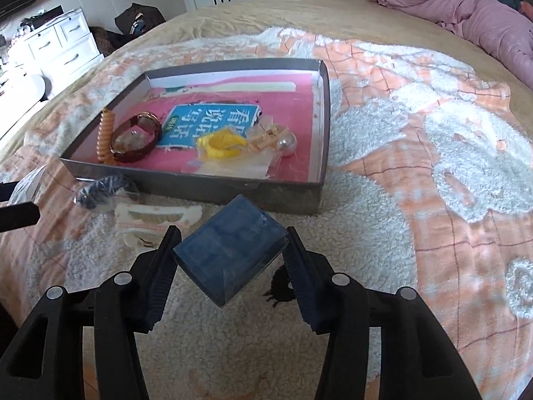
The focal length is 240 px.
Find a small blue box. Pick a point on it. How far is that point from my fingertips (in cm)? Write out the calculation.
Where the fingertips would meet: at (233, 239), depth ~ 12.9 cm
Small blue box: at (237, 243), depth ~ 9.5 cm
Ahead = object depth - fingertip depth = 9.5 - 12.9 = -3.4 cm
Right of the fingertips ~ 0.1 cm
Down from the fingertips ~ -0.8 cm
Distance = sqrt(ahead**2 + right**2 + down**2) = sqrt((-3.4)**2 + 0.1**2 + (-0.8)**2) = 3.5 cm
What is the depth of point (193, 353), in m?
0.117
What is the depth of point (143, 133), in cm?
28.7
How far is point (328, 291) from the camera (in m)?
0.070
